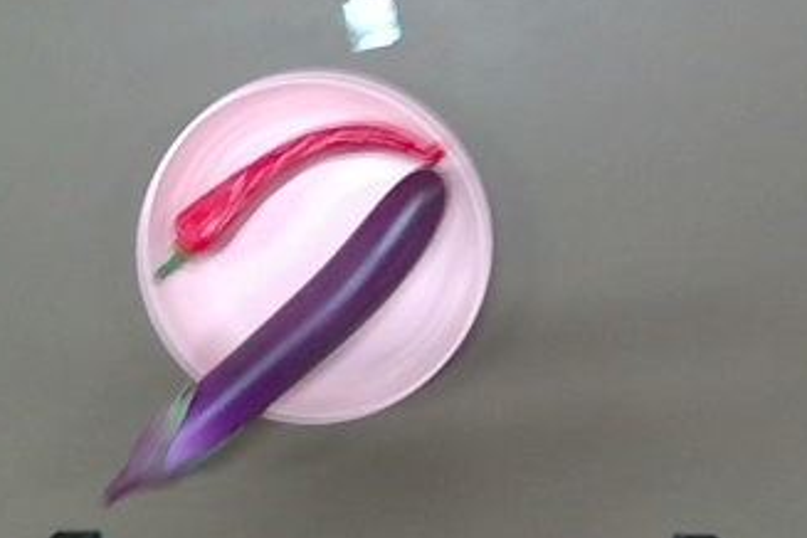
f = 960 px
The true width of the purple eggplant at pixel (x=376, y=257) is 3.7 centimetres.
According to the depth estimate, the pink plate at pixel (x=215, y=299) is 56.2 centimetres from the camera.
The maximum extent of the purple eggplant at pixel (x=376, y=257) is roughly 23.4 centimetres.
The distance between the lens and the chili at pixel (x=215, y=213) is 54.2 centimetres.
